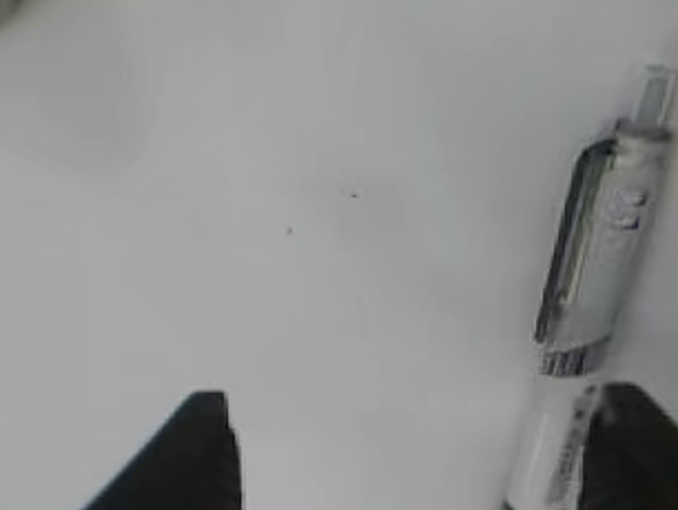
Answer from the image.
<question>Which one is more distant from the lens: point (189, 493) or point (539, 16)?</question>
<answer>Point (539, 16) sits farther back.</answer>
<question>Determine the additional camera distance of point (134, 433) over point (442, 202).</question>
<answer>0.040 m behind.</answer>
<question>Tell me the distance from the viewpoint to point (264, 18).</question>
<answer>Its depth is about 0.221 m.</answer>
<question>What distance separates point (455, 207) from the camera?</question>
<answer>Approximately 0.220 m.</answer>
